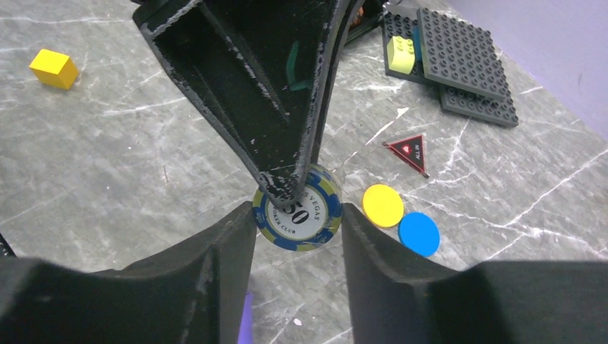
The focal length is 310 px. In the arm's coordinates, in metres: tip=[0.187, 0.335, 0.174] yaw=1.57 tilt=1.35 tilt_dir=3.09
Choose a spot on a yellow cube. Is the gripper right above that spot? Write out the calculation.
Yellow cube: pixel (54, 68)
Going straight down, the gripper lands at: (297, 209)
Error right in the image ~ -0.217 m
Error up in the image ~ 0.171 m
Image right, in the arm's axes = (cos(yaw), sin(yaw)) = (cos(1.57), sin(1.57)) = (0.001, 1.000)
Image up, in the arm's axes = (-sin(yaw), cos(yaw)) = (-1.000, 0.001)
Move = error right * image right + error up * image up = -0.217 * (0.001, 1.000) + 0.171 * (-1.000, 0.001) = (-0.171, -0.217) m
Goal = tip + move = (0.187, 0.335) + (-0.171, -0.217) = (0.016, 0.118) m
Distance to move = sqrt((-0.171)**2 + (-0.217)**2) = 0.276 m
Lined up (within 0.02 m)? 0.276 >= 0.02, so no
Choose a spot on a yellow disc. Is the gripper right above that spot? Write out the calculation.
Yellow disc: pixel (383, 206)
Going straight down, the gripper lands at: (297, 209)
Error right in the image ~ 0.129 m
Error up in the image ~ 0.074 m
Image right, in the arm's axes = (cos(yaw), sin(yaw)) = (cos(1.57), sin(1.57)) = (0.001, 1.000)
Image up, in the arm's axes = (-sin(yaw), cos(yaw)) = (-1.000, 0.001)
Move = error right * image right + error up * image up = 0.129 * (0.001, 1.000) + 0.074 * (-1.000, 0.001) = (-0.074, 0.129) m
Goal = tip + move = (0.187, 0.335) + (-0.074, 0.129) = (0.113, 0.464) m
Distance to move = sqrt((-0.074)**2 + 0.129**2) = 0.149 m
Lined up (within 0.02 m)? 0.149 >= 0.02, so no
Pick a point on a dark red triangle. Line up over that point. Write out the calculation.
Dark red triangle: pixel (406, 148)
Going straight down, the gripper lands at: (297, 209)
Error right in the image ~ 0.170 m
Error up in the image ~ 0.156 m
Image right, in the arm's axes = (cos(yaw), sin(yaw)) = (cos(1.57), sin(1.57)) = (0.001, 1.000)
Image up, in the arm's axes = (-sin(yaw), cos(yaw)) = (-1.000, 0.001)
Move = error right * image right + error up * image up = 0.170 * (0.001, 1.000) + 0.156 * (-1.000, 0.001) = (-0.156, 0.170) m
Goal = tip + move = (0.187, 0.335) + (-0.156, 0.170) = (0.031, 0.505) m
Distance to move = sqrt((-0.156)**2 + 0.170**2) = 0.231 m
Lined up to begin with (within 0.02 m)? 0.231 >= 0.02, so no
